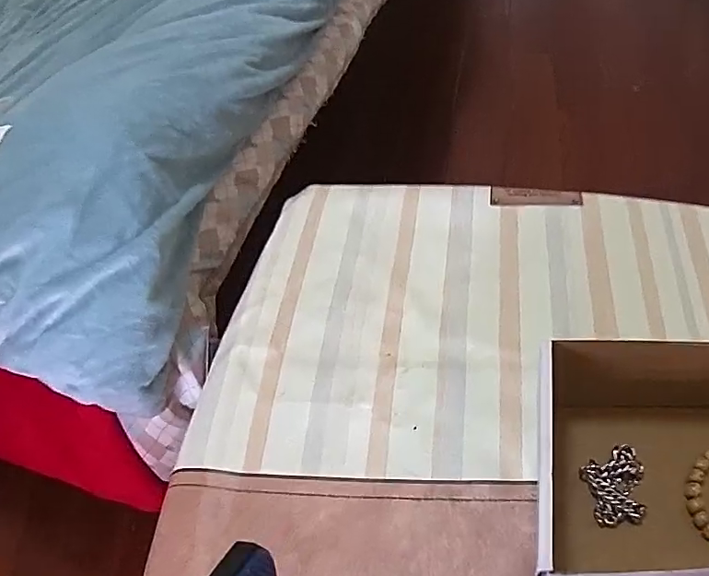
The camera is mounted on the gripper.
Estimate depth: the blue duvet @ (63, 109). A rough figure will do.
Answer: 0.42 meters or so.
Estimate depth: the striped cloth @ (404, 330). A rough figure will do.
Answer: 0.39 meters or so.
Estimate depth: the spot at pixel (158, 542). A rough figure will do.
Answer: 0.33 meters or so.
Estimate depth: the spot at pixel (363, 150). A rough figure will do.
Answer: 1.30 meters or so.
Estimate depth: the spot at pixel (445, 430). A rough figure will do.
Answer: 0.33 meters or so.
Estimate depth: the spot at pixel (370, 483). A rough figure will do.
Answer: 0.32 meters or so.
